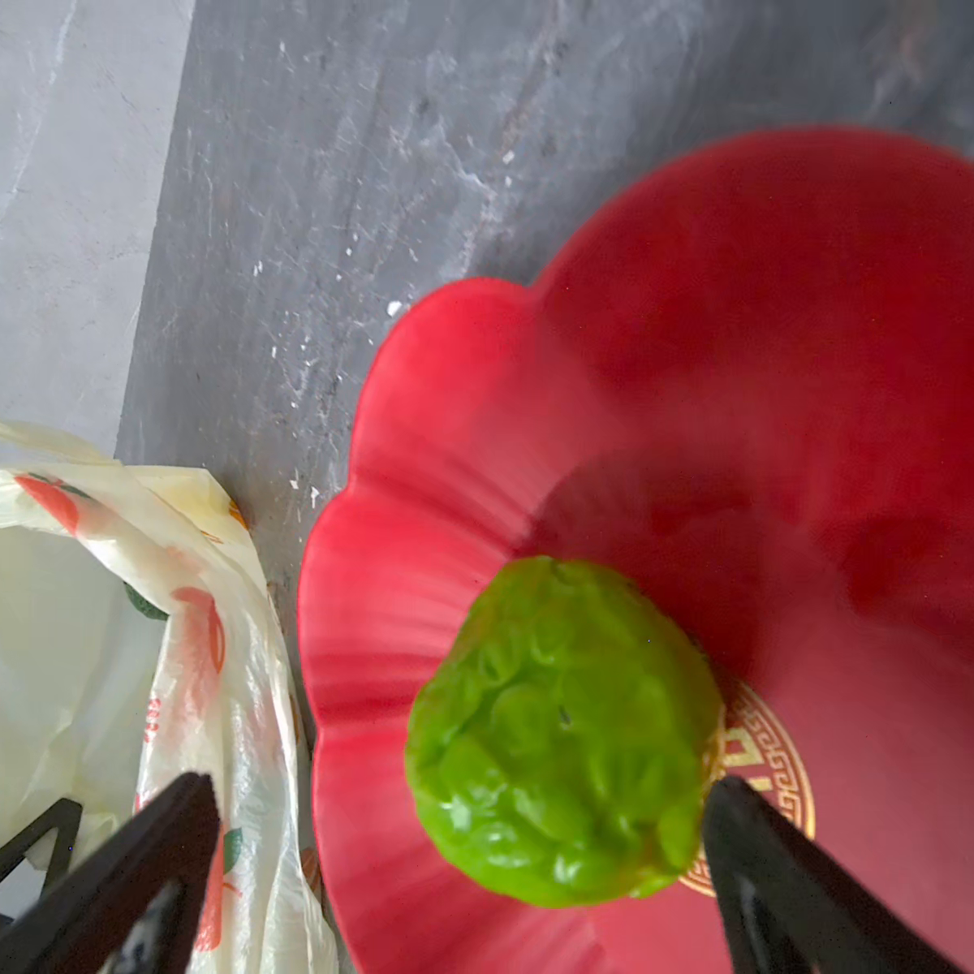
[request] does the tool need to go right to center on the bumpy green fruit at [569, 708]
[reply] yes
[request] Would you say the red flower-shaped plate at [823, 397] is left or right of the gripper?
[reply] right
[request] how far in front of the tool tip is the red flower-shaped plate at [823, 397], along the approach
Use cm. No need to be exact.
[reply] 3 centimeters
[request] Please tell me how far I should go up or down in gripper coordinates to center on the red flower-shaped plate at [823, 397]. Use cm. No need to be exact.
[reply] 6 centimeters up
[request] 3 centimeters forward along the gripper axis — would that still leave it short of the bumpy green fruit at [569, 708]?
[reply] no
